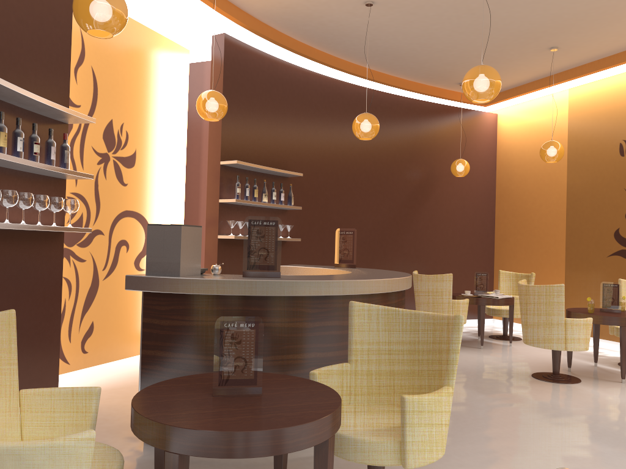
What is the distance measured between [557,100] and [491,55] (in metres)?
1.87

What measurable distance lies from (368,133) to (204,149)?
2610 mm

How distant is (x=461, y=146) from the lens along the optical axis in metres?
9.44

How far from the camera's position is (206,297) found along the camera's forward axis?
11.3ft

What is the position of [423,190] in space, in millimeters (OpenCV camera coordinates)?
(1853, -740, 9056)

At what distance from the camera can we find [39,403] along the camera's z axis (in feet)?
7.60

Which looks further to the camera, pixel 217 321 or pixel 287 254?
pixel 287 254

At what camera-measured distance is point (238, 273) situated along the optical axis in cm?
664

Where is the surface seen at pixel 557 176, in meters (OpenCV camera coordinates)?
(3.86, -0.91, 8.56)

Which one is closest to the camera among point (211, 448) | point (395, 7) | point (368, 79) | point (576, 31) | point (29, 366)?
point (211, 448)

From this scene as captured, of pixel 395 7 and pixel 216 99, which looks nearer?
pixel 216 99

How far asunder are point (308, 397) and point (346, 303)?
4.71ft

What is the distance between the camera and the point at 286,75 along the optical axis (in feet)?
24.0

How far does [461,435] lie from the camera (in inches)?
153

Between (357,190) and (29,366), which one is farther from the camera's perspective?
(357,190)

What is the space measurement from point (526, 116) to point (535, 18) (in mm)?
3212

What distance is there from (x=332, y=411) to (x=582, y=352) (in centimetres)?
630

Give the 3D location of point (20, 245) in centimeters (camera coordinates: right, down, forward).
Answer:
(-208, 8, 386)

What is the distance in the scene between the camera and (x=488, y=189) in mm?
9704

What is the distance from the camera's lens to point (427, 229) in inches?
358

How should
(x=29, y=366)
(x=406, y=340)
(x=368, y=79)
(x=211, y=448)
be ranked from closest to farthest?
1. (x=211, y=448)
2. (x=406, y=340)
3. (x=29, y=366)
4. (x=368, y=79)

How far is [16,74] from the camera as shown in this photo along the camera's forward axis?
12.4ft

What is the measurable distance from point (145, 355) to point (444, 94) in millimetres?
7156
